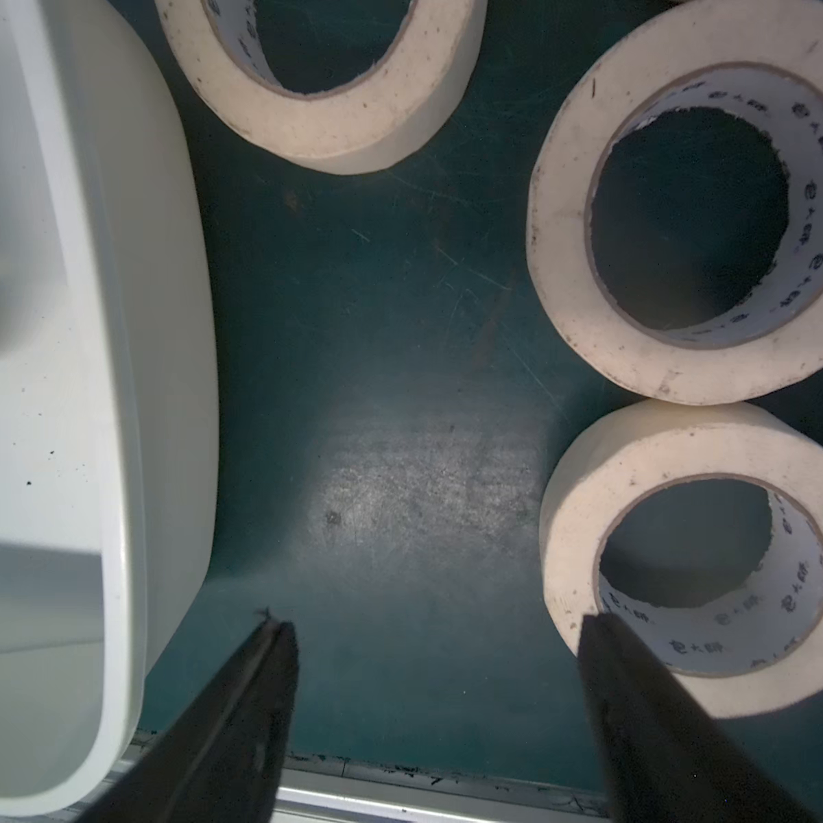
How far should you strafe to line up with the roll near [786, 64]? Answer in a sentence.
My estimate is 107 mm to the right.
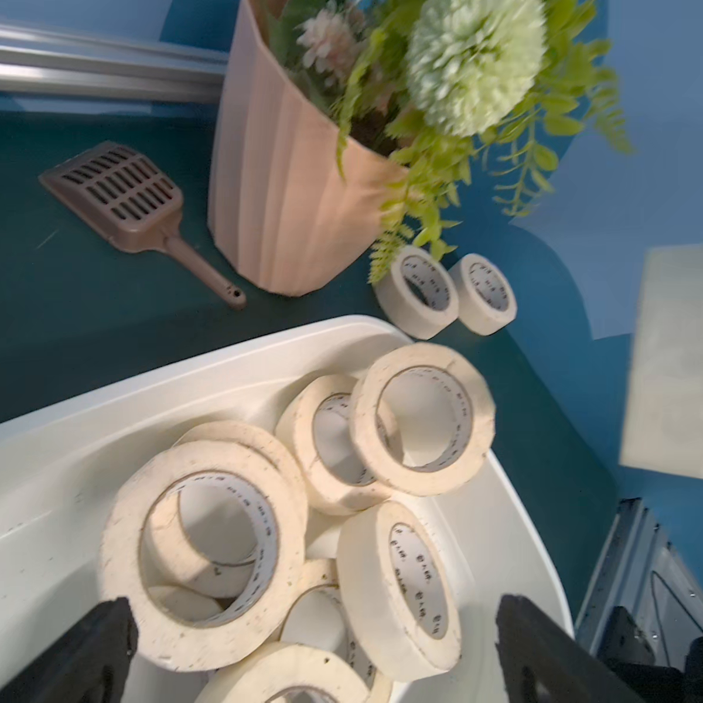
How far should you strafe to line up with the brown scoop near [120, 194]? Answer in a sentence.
My estimate is 169 mm to the left.
